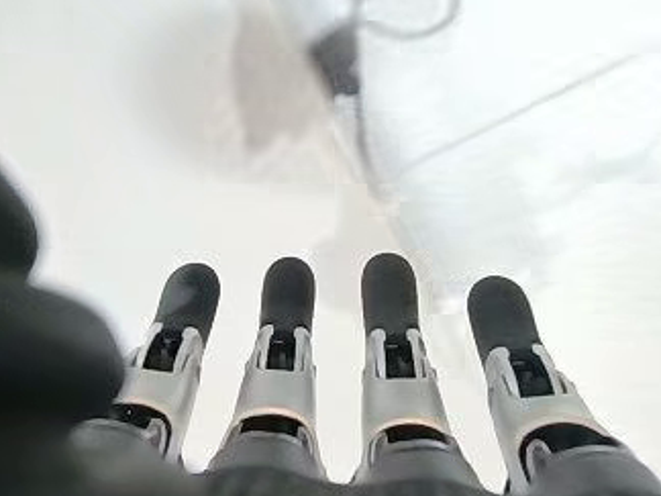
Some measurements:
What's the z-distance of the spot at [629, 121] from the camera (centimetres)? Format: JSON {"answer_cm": 49.6}
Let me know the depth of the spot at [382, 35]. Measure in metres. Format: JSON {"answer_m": 0.509}
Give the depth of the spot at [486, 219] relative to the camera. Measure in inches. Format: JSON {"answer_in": 21.2}
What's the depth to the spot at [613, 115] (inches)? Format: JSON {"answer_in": 19.6}
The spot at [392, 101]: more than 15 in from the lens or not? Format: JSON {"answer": true}
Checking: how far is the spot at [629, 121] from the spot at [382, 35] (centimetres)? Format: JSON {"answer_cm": 20.2}
